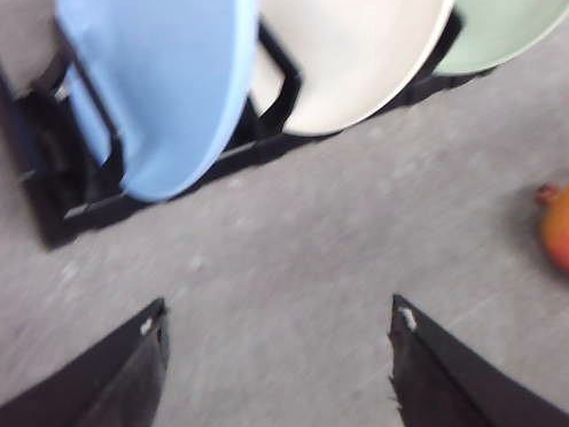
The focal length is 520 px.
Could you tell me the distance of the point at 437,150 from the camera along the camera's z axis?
1.410 ft

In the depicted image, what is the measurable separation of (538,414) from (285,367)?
250mm

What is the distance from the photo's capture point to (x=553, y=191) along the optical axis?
1.245 ft

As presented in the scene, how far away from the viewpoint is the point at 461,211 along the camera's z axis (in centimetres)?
40.2

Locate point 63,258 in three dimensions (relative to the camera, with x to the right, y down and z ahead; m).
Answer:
(-0.139, 0.028, 0.330)

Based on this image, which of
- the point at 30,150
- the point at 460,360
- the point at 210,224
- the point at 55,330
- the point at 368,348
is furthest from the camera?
the point at 210,224

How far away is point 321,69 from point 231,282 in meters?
0.165

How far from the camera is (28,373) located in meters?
0.294

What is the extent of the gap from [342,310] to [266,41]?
189 mm

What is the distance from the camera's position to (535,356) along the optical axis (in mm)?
353

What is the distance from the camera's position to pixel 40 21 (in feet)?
1.397

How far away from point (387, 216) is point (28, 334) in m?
0.248

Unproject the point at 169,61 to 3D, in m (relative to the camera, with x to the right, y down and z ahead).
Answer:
(-0.070, -0.093, 0.315)

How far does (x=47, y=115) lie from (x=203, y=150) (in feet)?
0.483

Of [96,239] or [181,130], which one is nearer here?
[181,130]

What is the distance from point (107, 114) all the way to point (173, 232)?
0.094 metres

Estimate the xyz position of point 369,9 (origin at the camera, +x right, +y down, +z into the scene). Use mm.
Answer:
(58, -139, 349)

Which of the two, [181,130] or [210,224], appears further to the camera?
[210,224]

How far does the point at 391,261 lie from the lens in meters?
0.369

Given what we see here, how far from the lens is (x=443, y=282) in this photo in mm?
368

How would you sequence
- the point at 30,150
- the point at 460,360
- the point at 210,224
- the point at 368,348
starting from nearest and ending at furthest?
the point at 460,360 → the point at 30,150 → the point at 368,348 → the point at 210,224

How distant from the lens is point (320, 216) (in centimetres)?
37.9

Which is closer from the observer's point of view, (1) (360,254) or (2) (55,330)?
(2) (55,330)
